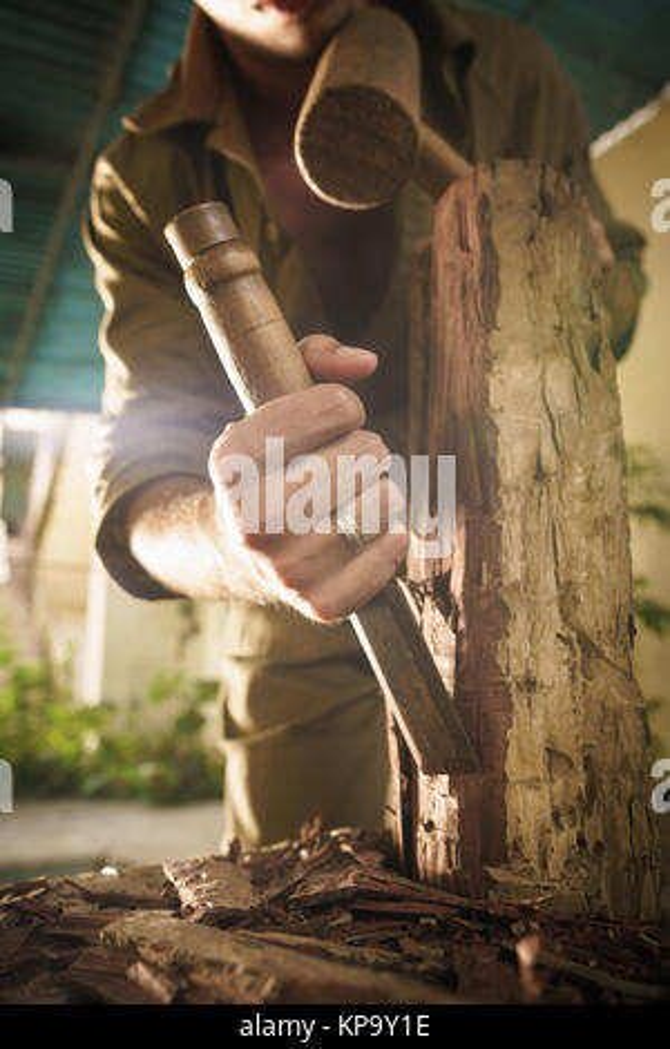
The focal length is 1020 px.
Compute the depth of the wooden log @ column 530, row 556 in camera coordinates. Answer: Around 42.3 cm
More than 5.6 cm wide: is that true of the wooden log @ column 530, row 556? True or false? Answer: True
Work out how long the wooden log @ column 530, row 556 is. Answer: Around 31.0 cm
